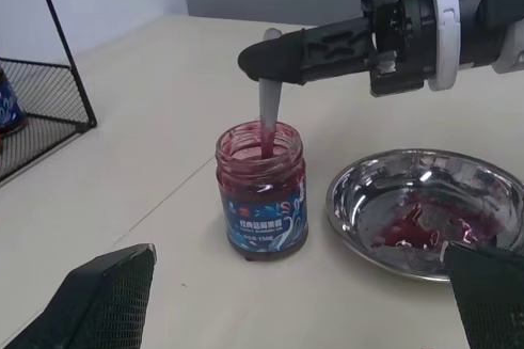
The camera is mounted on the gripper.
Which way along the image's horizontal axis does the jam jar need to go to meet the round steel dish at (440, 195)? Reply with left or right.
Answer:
right
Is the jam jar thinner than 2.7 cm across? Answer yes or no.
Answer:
no
